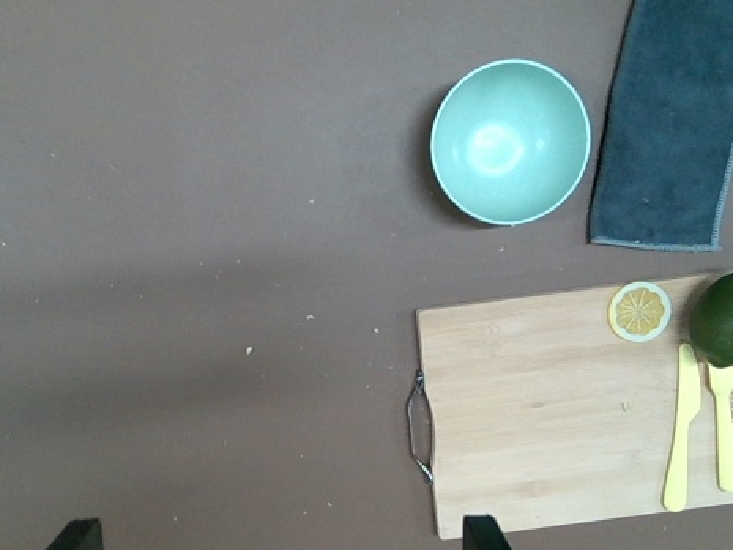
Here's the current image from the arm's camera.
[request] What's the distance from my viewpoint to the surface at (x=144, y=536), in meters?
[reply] 0.592
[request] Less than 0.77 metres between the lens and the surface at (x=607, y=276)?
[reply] yes
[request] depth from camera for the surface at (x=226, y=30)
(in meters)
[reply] 0.537
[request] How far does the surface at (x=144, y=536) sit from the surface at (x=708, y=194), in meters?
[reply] 0.640
